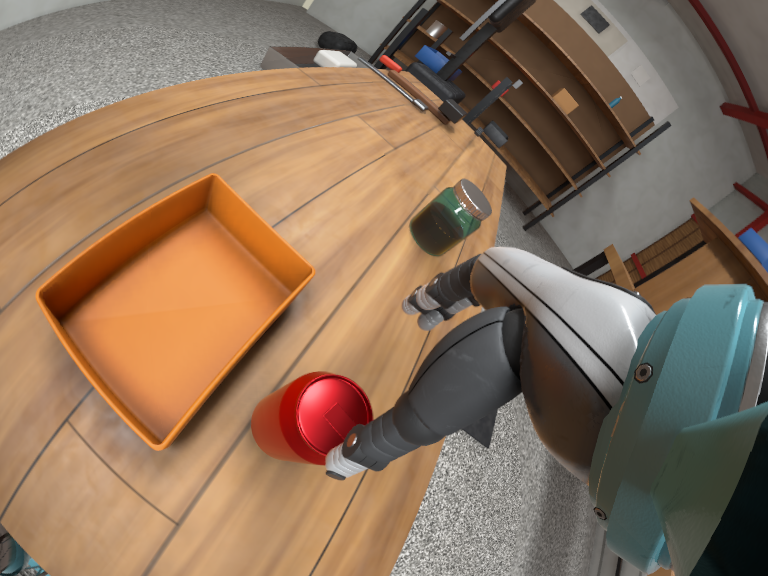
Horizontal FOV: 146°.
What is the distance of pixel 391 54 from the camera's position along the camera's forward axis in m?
2.040

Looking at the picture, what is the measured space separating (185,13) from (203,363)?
405.6cm

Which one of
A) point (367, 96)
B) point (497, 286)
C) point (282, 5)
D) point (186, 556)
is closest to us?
point (497, 286)

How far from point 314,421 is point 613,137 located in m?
4.831

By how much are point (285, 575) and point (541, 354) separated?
303mm

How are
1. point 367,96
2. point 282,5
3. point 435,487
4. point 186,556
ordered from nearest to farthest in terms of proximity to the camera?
point 186,556 < point 367,96 < point 435,487 < point 282,5

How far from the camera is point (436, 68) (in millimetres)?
2347

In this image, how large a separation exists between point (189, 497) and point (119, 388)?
110 millimetres

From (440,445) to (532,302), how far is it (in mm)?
346

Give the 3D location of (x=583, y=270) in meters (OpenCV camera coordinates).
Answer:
(1.697, -0.149, 2.177)

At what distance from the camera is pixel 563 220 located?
4.581 m

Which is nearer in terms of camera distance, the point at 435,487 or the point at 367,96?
the point at 367,96

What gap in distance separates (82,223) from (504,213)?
4.047 m

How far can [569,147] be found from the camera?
11.140 ft

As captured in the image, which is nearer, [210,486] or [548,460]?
[210,486]

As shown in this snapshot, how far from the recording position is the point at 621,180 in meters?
3.682

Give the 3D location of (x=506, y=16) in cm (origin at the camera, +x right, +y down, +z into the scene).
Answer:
(104.1, -230.8, 167.1)

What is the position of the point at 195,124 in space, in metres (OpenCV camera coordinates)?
(-0.287, -0.249, 0.349)

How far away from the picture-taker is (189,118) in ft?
1.136

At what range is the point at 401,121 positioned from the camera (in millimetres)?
795

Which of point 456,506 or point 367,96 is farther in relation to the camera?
point 456,506

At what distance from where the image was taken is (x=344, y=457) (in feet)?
0.370

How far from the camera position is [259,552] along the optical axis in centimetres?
17.9
